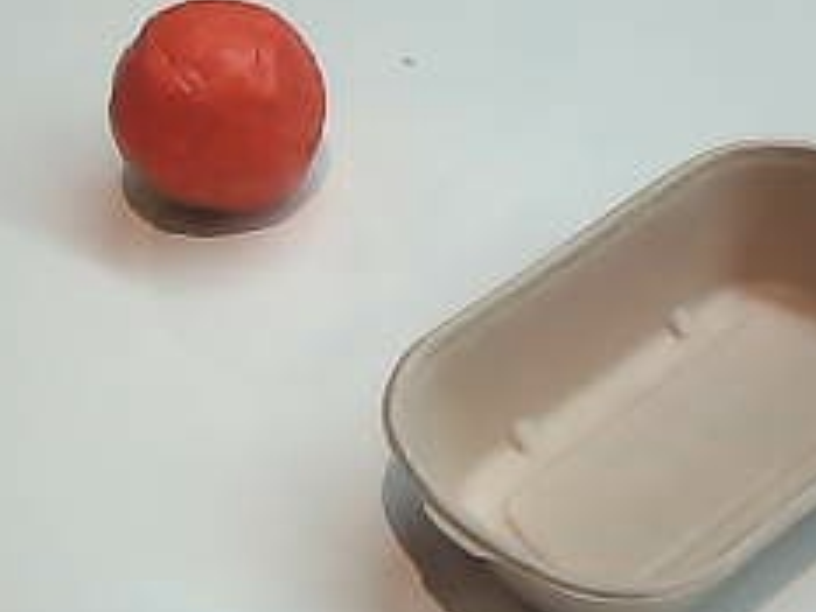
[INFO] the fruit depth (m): 0.525
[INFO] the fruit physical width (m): 0.071
